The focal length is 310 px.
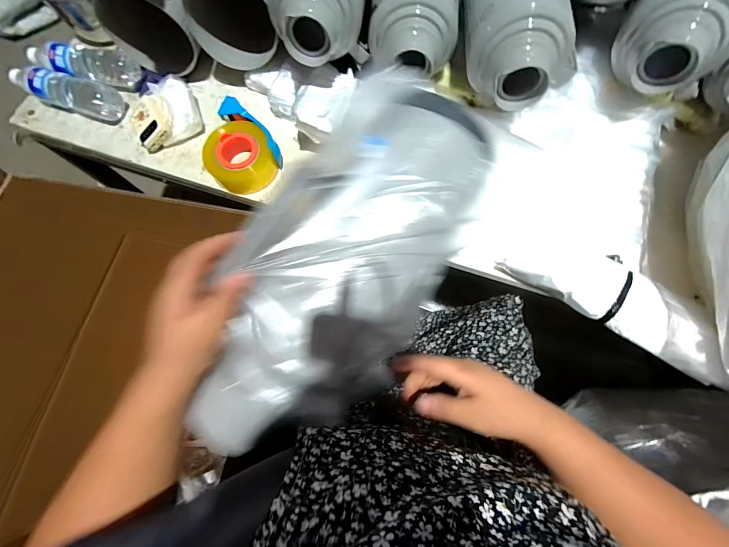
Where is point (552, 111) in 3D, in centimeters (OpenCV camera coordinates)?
(33.7, -29.0, 56.1)

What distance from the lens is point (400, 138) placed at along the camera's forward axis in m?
0.321

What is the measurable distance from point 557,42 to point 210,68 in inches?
26.37

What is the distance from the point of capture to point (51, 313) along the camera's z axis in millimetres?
684

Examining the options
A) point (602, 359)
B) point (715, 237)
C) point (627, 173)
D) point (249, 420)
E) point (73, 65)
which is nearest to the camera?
point (249, 420)

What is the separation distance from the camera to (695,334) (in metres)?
0.477

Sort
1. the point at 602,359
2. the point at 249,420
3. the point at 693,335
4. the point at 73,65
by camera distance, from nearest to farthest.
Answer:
1. the point at 249,420
2. the point at 693,335
3. the point at 73,65
4. the point at 602,359

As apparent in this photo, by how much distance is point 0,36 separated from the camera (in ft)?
5.071

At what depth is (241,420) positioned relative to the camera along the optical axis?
313 mm

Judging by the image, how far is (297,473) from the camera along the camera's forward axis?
0.237 m

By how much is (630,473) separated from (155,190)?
1.239 meters

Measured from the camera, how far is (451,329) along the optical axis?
23.28 inches

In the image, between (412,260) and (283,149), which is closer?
(412,260)

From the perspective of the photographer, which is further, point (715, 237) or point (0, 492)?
point (0, 492)

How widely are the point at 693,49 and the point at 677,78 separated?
3.5 cm

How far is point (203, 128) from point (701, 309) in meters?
0.977

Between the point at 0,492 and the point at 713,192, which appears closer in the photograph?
the point at 713,192

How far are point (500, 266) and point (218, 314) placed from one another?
1.495ft

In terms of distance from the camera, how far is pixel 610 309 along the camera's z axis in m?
0.496

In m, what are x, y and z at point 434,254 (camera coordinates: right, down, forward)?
(0.076, -0.021, 0.343)

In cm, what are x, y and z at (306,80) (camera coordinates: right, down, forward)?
(-10.8, -36.0, 58.3)

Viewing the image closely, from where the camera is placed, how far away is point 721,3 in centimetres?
44.5

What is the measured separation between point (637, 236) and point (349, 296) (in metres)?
0.529
